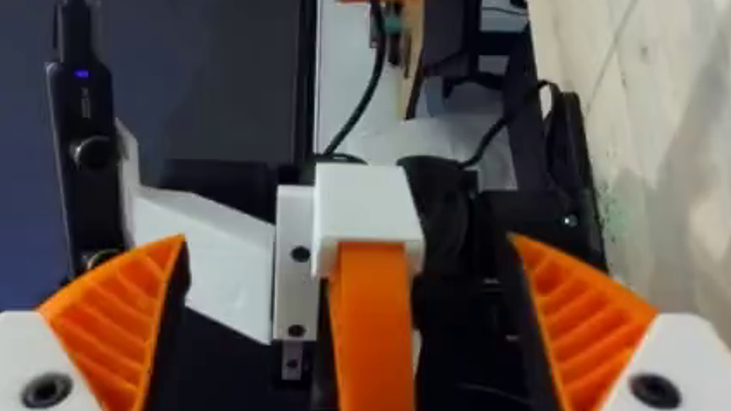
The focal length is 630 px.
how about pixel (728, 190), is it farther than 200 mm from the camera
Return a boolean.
true
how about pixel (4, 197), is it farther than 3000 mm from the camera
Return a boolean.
false
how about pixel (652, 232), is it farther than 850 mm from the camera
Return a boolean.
false
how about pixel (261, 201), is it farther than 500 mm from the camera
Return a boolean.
false
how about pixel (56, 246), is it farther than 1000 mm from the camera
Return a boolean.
true
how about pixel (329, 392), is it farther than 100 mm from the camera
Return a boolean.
true
